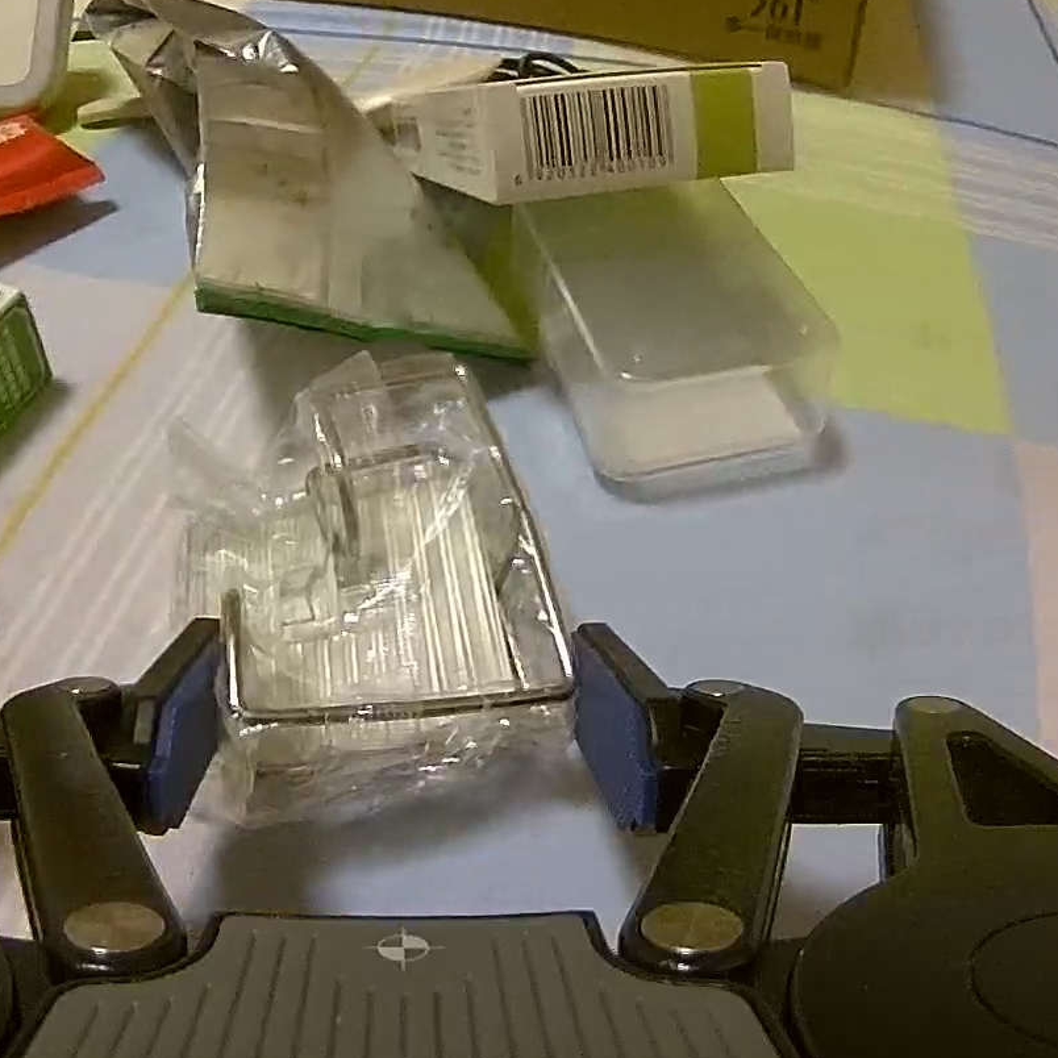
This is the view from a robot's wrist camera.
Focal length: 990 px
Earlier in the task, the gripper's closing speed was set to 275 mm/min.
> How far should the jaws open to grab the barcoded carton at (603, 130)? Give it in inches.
1.0 inches.
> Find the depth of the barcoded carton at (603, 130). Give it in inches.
7.6 inches.
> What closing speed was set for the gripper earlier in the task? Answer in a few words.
275 mm/min
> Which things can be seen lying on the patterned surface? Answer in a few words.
Clear plastic containers, barcoded box, silvery bag, red packet, green box, brown cardboard
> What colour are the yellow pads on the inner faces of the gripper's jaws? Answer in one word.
Blue
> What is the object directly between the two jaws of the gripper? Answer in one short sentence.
It is a clear plastic case or tray in crinkled transparent wrapping.
